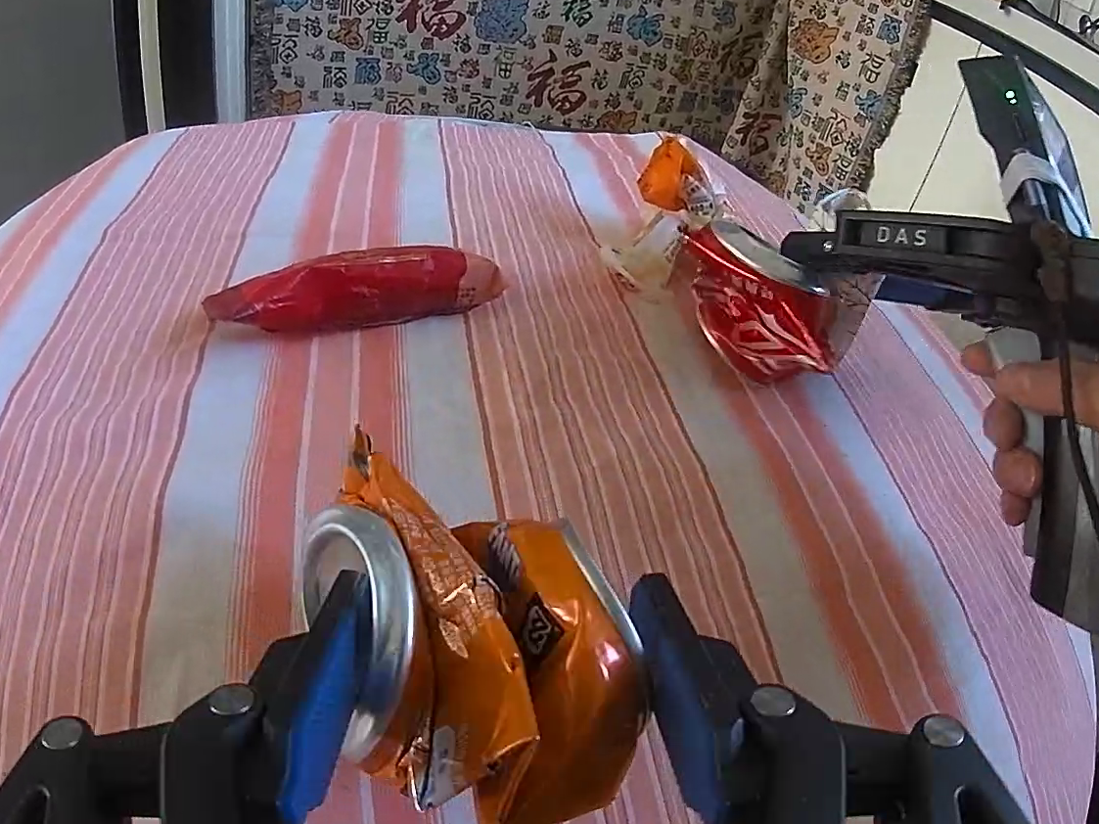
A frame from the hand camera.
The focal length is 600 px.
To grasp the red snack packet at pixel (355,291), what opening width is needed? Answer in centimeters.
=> I'd put it at 3.4 cm.
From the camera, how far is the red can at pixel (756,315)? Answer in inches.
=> Roughly 9.5 in.
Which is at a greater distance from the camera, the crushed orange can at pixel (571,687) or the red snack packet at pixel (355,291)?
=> It would be the red snack packet.
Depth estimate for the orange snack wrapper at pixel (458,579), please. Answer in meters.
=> Its depth is about 0.107 m.
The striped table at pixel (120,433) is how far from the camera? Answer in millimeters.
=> Approximately 198 mm.
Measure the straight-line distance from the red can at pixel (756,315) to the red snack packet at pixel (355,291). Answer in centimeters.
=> That's roughly 17.0 cm.
